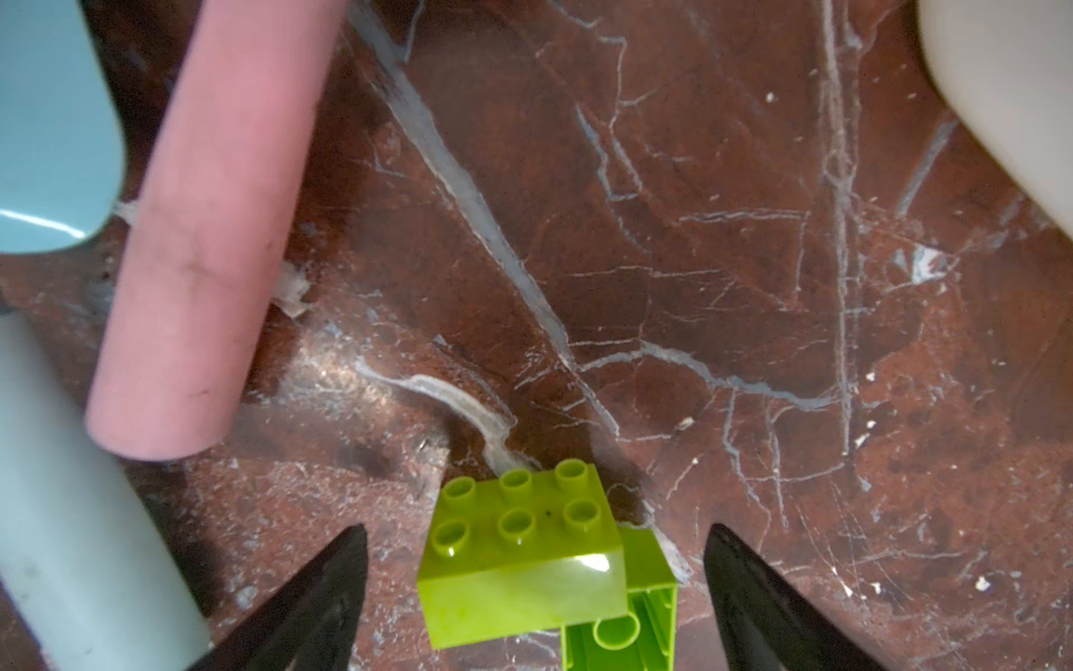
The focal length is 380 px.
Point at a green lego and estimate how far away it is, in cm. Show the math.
Position in the image: (523, 565)
Edges: (419, 568), (619, 533)
Size in the image = √((619 − 419)² + (568 − 533)²) = 203 px
Actual size ≈ 4.8 cm
Depth = focal length × actual size ÷ size in the image = 380 × 4.8 ÷ 203 = 9.0 cm
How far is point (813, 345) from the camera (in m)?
0.111
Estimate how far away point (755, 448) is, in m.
0.119
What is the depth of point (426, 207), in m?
0.094
